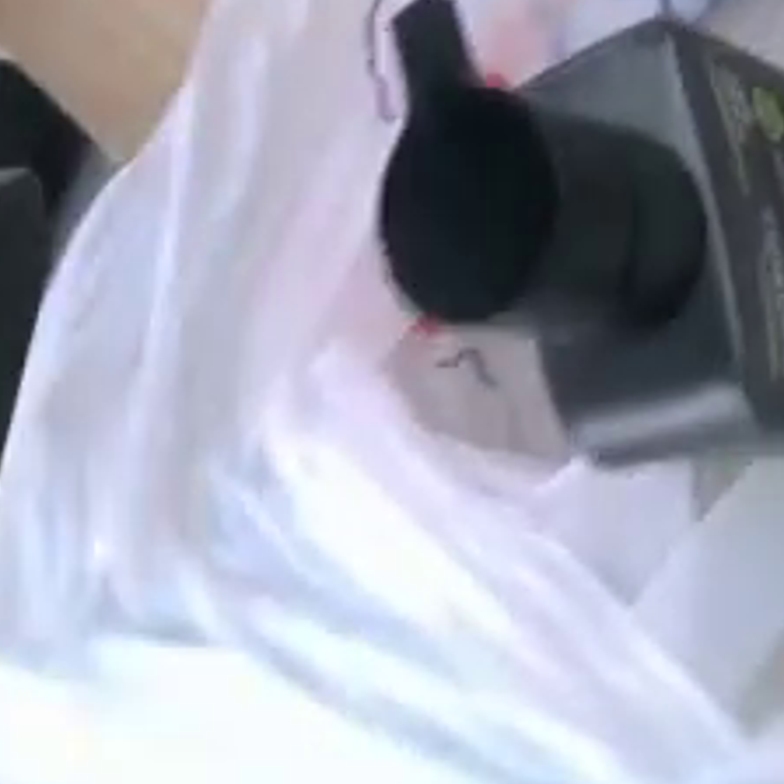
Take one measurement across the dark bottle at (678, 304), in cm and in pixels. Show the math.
Actual size ≈ 6.4 cm
Edges: (667, 458), (699, 32)
Apparent size = √((699 - 667)² + (458 - 32)²) = 427 px
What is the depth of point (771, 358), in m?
0.16
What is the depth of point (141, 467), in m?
0.23
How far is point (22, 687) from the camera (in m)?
0.20
